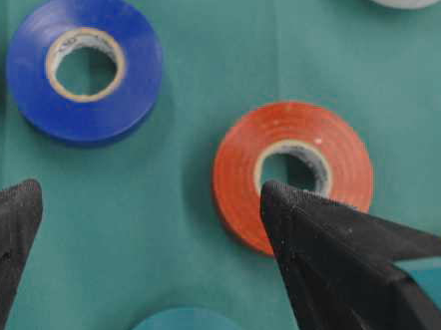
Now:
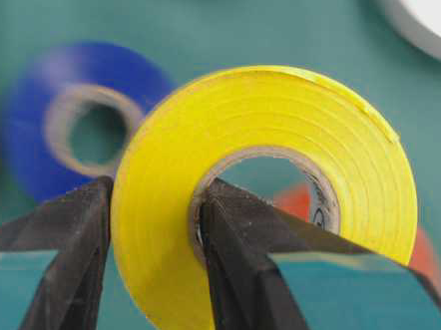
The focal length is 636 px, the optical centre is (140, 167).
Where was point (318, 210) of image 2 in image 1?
moved
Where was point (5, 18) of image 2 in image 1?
out of view
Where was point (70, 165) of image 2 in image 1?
[66, 94]
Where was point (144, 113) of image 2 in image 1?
[129, 51]
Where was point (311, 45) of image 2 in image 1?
[276, 0]
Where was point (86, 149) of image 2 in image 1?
[80, 85]
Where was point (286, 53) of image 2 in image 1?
[254, 6]
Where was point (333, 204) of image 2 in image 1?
moved
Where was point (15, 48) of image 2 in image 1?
out of view
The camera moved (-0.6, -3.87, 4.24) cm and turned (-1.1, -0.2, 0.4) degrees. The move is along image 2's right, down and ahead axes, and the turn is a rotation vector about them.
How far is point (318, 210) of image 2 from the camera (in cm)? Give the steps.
Match in image 1: it moved, so can't triangulate
Depth by eye ≈ 13.3 cm
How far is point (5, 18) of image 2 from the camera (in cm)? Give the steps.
Match in image 1: out of view, so can't triangulate
Depth by eye ≈ 28.2 cm
